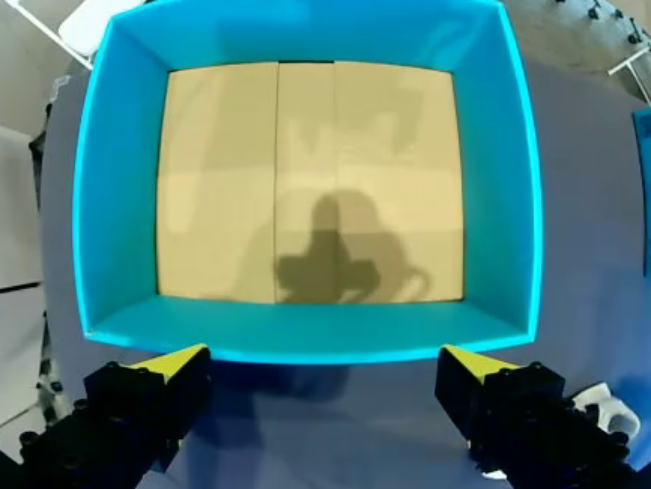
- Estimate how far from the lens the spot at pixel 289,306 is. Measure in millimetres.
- 335 mm, roughly.
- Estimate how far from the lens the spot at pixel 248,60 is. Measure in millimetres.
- 323 mm, roughly.
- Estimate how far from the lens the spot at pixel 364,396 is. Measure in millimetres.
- 353 mm, roughly.
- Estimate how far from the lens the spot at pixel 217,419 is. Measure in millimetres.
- 353 mm, roughly.
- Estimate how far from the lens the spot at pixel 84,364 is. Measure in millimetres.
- 350 mm, roughly.
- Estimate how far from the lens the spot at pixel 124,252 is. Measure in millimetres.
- 272 mm, roughly.
